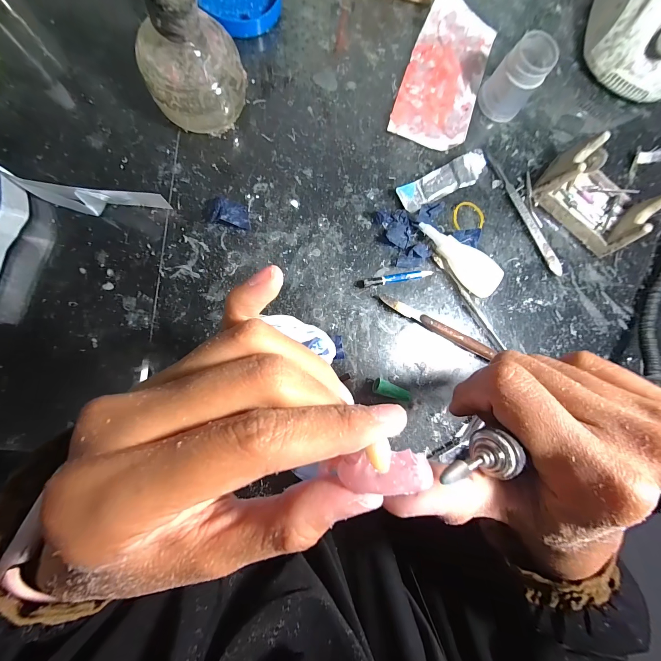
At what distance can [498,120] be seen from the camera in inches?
11.44

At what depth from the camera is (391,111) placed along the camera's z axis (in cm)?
27.5

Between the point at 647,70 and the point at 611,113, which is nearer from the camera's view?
the point at 647,70

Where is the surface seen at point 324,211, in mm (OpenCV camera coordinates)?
(-6, -109, 263)

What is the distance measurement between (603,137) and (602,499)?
322mm

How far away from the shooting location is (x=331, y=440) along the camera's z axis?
74 mm

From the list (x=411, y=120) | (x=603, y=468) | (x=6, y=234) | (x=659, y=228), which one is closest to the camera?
(x=603, y=468)

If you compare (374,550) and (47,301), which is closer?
(47,301)

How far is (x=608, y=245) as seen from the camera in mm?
277

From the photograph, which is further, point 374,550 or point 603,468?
point 374,550

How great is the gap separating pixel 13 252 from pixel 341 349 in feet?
0.907

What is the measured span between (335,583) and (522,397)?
9.32 inches

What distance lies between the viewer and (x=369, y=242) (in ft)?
0.876

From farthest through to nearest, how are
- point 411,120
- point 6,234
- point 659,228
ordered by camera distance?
point 659,228 > point 411,120 > point 6,234

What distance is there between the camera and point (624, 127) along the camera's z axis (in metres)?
0.311

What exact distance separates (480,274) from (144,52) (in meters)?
0.315

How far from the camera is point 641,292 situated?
293 mm

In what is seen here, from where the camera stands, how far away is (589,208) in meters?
0.287

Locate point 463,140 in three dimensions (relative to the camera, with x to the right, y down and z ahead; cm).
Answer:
(12.7, -18.1, 27.5)

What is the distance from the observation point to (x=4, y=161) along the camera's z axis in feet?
0.767

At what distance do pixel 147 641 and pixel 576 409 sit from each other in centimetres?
26.1

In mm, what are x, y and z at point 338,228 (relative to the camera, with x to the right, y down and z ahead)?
(7, -94, 264)

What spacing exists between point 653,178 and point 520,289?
20.4 cm
